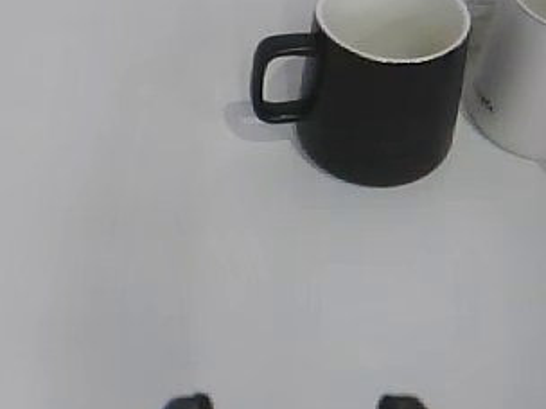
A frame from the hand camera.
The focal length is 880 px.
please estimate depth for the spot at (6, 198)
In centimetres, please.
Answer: 46.4 centimeters
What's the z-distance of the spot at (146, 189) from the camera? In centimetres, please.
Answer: 47.3 centimeters
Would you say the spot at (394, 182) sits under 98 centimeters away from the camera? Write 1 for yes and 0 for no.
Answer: 1
